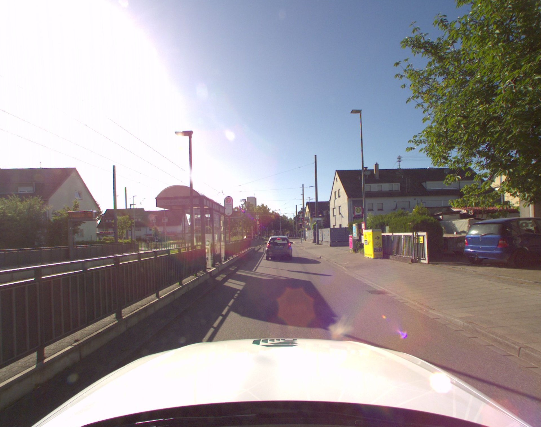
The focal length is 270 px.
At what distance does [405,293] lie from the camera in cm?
664

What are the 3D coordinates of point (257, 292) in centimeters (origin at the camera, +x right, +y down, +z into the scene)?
(-33, 211, 724)

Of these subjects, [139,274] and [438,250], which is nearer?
[139,274]

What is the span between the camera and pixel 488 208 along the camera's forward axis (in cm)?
1826

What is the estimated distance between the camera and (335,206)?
154 ft

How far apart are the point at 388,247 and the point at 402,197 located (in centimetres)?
3063

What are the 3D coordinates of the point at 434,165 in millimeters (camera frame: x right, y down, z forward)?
(4197, -1189, 7106)

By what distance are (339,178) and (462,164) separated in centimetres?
3810

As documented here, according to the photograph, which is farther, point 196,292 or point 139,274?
point 196,292

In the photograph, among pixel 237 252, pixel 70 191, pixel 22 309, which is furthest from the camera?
pixel 70 191

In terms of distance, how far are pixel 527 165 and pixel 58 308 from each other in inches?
359

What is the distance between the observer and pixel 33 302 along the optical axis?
281 cm

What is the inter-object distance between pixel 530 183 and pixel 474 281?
8.58 ft

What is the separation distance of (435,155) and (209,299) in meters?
6.79

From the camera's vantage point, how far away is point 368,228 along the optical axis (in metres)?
16.9

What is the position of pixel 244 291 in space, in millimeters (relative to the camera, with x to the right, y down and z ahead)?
(-715, 2134, 7410)

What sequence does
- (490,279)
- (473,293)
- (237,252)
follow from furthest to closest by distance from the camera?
(237,252), (490,279), (473,293)

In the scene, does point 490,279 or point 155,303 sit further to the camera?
point 490,279

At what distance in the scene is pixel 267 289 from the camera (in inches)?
301

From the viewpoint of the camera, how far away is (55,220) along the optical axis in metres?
28.8

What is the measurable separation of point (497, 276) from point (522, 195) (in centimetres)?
221

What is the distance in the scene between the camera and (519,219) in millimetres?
8800

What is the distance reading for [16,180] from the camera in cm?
3707
